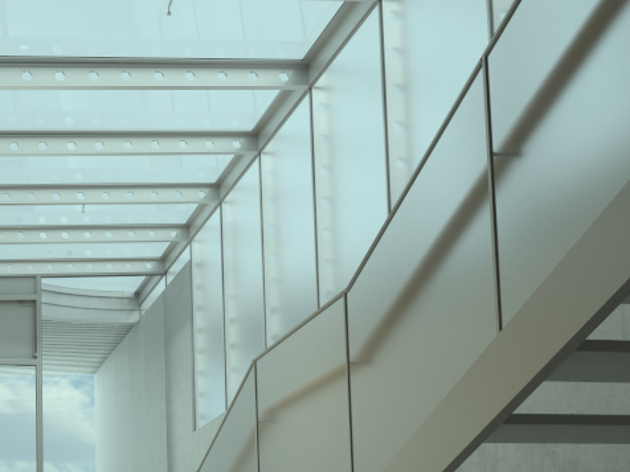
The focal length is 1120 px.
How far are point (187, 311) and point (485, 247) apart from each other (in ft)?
38.8

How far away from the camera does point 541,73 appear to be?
383 cm

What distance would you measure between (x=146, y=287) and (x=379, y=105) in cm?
846

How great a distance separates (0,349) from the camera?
16.2 metres

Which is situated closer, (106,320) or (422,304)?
(422,304)

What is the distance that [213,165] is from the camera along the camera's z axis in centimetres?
1362

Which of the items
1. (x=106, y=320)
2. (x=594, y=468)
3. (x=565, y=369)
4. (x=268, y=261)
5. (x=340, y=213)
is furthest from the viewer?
(x=106, y=320)

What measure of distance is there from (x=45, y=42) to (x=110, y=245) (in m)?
6.63

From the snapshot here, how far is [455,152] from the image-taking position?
4.36 m

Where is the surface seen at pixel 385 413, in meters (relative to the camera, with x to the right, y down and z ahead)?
(0.30, 0.75, 4.78)

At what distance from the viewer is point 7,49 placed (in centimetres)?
1004

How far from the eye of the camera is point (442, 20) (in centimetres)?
846

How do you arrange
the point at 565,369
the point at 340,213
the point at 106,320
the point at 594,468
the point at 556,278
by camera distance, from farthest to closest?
the point at 106,320, the point at 340,213, the point at 594,468, the point at 565,369, the point at 556,278

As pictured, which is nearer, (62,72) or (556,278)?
(556,278)

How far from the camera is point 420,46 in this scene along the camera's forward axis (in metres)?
8.79

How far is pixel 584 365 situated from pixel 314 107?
7.36 meters

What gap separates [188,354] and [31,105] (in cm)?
517

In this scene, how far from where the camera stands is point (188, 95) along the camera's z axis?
11.6m

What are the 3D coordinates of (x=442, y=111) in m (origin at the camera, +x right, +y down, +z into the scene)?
(0.86, -0.82, 8.33)

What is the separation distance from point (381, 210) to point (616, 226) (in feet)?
19.5

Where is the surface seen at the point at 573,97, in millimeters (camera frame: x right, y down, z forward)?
(757, -388, 3634)

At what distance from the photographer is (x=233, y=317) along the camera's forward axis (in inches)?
527

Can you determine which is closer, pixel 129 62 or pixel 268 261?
pixel 129 62
